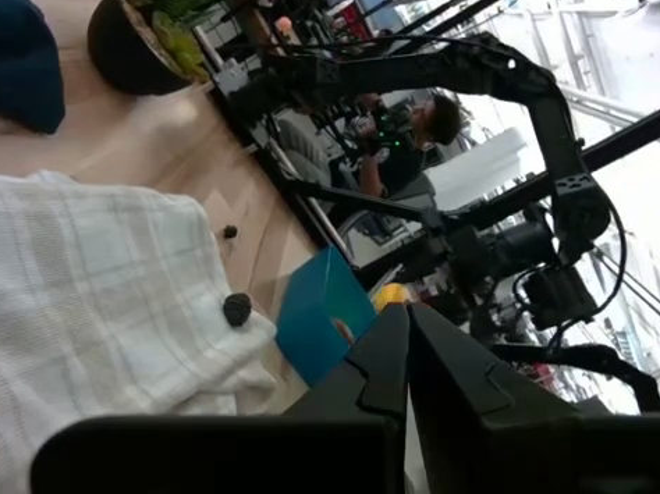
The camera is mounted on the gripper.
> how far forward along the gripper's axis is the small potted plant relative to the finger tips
About 354 millimeters
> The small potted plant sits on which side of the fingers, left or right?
Left
